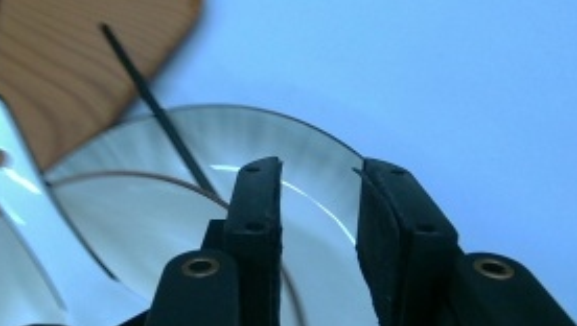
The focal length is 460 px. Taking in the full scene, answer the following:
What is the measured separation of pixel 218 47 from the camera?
0.25m

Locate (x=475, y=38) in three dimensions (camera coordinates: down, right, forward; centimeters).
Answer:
(-7.1, 10.7, 26.4)

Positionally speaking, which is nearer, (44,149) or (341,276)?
(341,276)

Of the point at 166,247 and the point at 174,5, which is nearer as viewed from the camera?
the point at 166,247

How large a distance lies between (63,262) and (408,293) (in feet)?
0.36

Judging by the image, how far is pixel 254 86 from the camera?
0.24 metres

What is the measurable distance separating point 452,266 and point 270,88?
0.18 metres

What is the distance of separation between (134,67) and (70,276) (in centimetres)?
13.0

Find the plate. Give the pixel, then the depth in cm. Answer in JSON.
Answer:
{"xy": [297, 136], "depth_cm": 20.3}

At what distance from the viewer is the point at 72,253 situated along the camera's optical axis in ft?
0.46

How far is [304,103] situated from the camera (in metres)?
0.24

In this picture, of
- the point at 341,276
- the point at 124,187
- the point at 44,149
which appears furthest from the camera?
the point at 44,149

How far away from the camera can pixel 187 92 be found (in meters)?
0.24

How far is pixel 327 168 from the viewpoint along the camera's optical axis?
0.664 feet

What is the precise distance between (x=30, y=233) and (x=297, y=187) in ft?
0.36

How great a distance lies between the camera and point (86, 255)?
0.464 ft

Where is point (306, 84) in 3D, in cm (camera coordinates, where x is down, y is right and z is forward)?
(-4.2, 0.9, 24.5)

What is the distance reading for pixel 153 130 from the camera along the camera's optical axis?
20.1 cm
